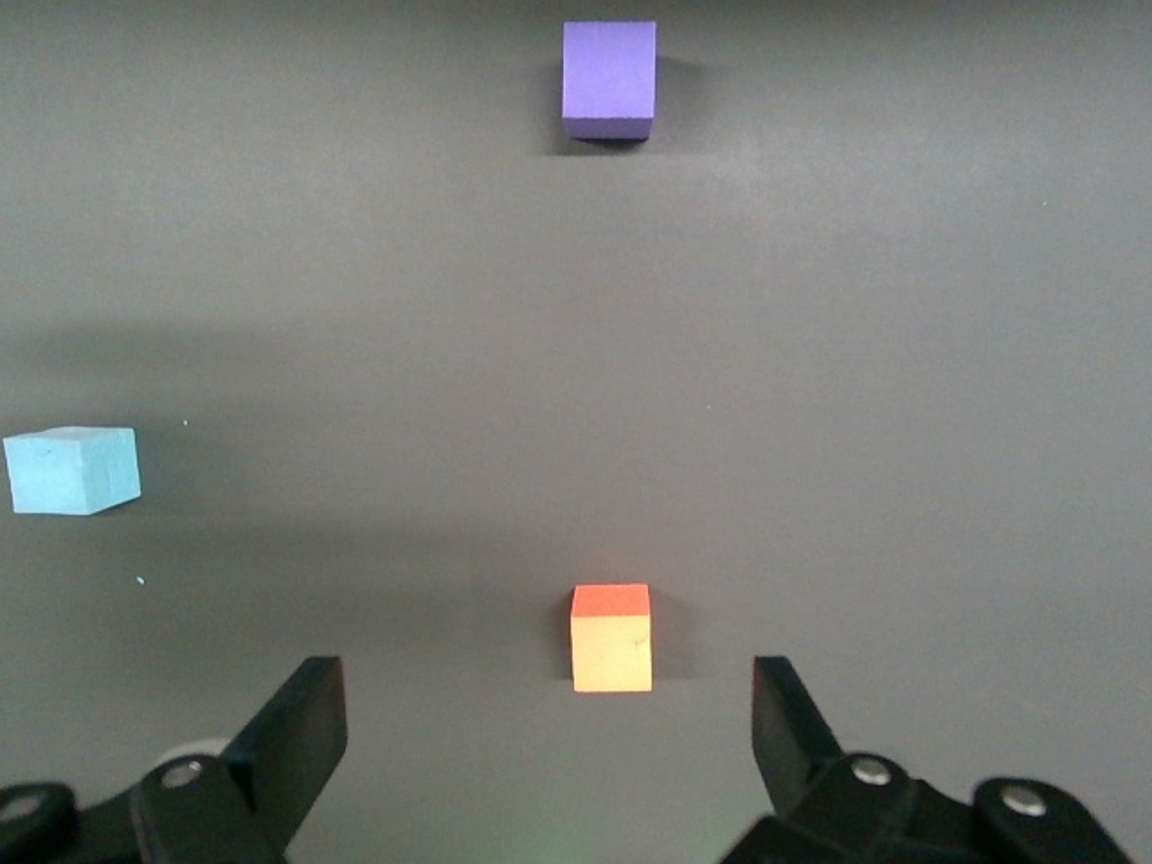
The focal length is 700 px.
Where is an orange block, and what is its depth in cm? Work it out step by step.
Location: (612, 636)
Opposite edges: (611, 584), (611, 692)
Size in pixels = 692 - 584 = 108 px
True size ≈ 8.3 cm
Depth = focal length × true size / size in pixels = 700 × 8.3 / 108 = 53.8 cm
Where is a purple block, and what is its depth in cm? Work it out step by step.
Location: (609, 78)
Opposite edges: (562, 81), (656, 81)
Size in pixels = 656 - 562 = 94 px
True size ≈ 6.1 cm
Depth = focal length × true size / size in pixels = 700 × 6.1 / 94 = 45.4 cm
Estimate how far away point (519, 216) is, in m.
0.528
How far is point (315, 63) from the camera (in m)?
0.515
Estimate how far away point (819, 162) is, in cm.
51.0
